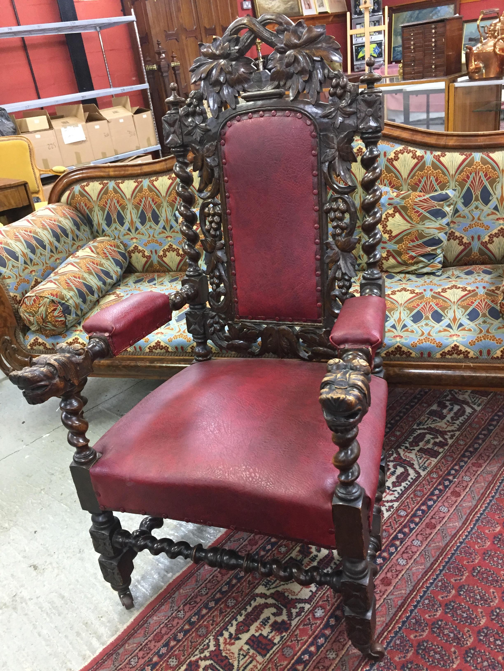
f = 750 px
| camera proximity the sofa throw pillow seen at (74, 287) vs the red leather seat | The red leather seat. |
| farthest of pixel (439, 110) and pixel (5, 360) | Pixel (439, 110). |
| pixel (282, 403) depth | 152 cm. |
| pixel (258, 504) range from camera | 136 cm. |
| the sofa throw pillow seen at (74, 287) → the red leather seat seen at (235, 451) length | 111 cm. |
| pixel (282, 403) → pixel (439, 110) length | 221 cm. |
